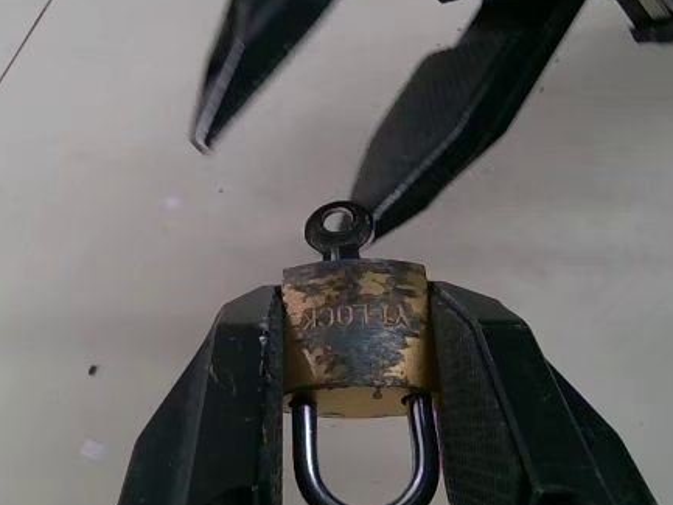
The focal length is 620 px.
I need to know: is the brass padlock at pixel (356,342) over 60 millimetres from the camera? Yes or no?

Yes.

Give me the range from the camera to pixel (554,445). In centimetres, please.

~6.3 centimetres.

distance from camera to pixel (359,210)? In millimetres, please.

~108 millimetres.

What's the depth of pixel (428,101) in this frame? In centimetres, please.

~12.7 centimetres.

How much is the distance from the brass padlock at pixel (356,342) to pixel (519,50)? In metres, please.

~0.072 metres.

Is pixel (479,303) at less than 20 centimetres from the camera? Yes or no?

Yes.

